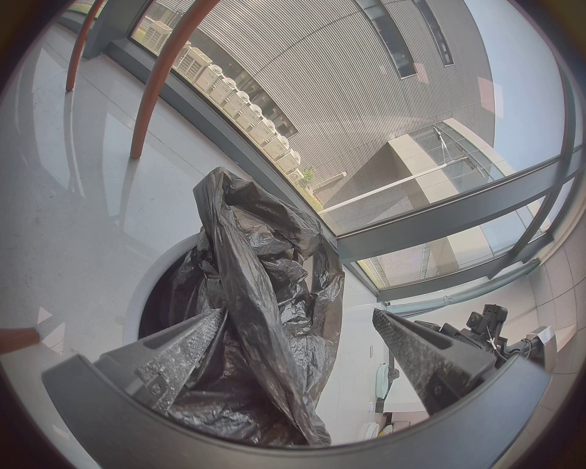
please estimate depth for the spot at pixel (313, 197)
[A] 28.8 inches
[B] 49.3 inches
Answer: [A]
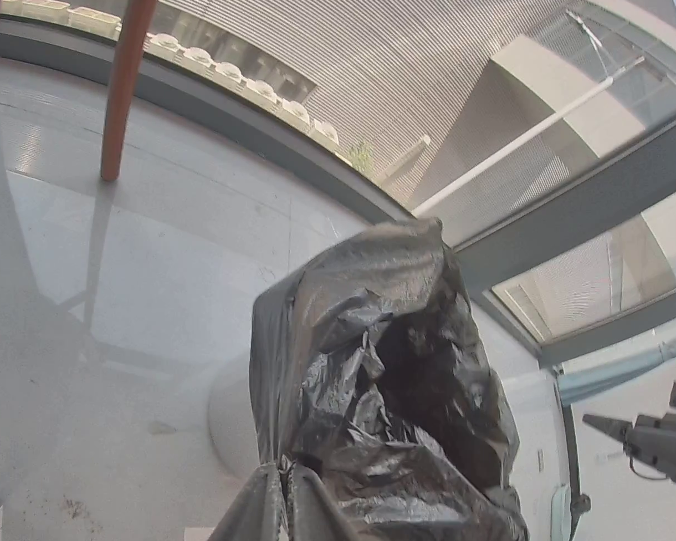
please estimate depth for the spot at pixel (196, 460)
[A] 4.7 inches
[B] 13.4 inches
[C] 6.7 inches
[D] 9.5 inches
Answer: [D]
